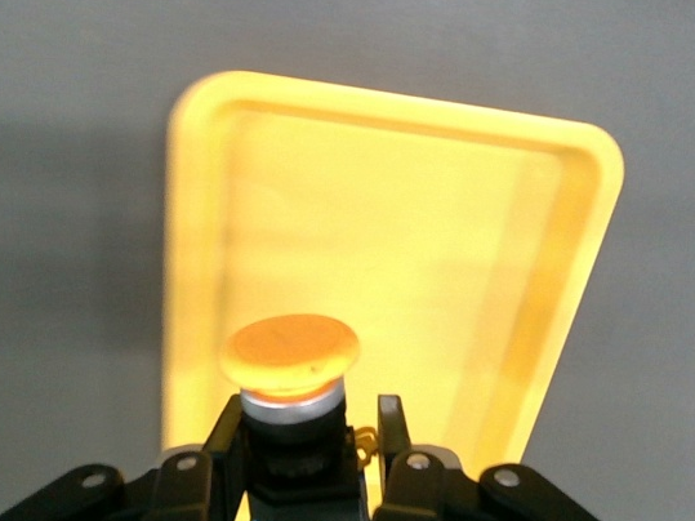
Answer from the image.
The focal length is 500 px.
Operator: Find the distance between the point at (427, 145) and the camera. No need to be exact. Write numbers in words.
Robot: Thirty-one centimetres
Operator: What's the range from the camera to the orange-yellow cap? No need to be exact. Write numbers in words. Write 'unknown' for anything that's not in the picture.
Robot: Thirteen centimetres
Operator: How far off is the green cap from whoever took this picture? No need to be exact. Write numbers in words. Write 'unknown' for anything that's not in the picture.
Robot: unknown
